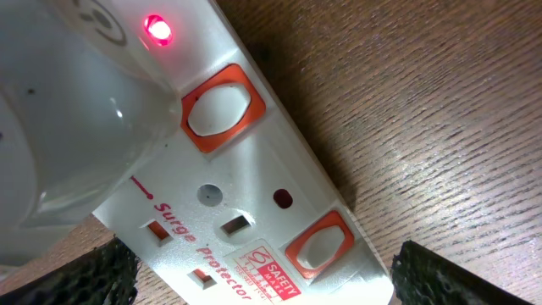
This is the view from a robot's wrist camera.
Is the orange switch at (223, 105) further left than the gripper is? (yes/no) yes
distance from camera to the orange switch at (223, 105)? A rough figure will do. around 7 cm
